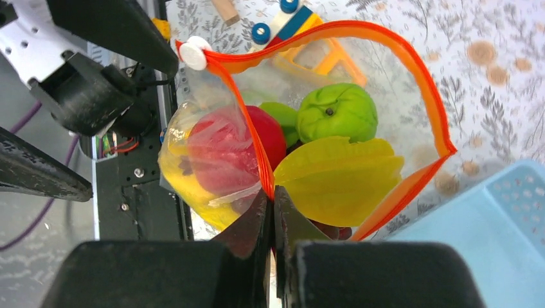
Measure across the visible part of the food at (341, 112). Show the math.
Real span ≈ 6.2 cm
Edge pixels: (297, 113), (376, 112)
Span in pixels = √((376 - 297)² + (113 - 112)²) = 79 px
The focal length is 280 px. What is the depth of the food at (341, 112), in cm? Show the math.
Depth = focal length × real span / span in pixels = 280 × 6.2 / 79 = 22.0 cm
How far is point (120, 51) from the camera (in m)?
0.165
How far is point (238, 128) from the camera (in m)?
0.167
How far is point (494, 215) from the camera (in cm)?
34.5
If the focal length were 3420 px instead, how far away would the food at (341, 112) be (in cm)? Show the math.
Depth = focal length × real span / span in pixels = 3420 × 6.2 / 79 = 268.4 cm
